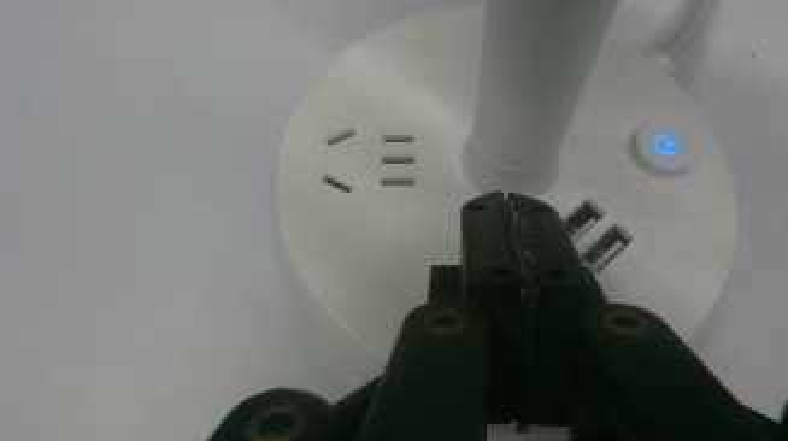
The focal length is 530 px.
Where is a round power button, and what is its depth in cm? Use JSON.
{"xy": [661, 145], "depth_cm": 13.3}
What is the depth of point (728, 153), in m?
0.17
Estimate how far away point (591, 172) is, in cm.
13.0
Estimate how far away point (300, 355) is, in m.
0.13
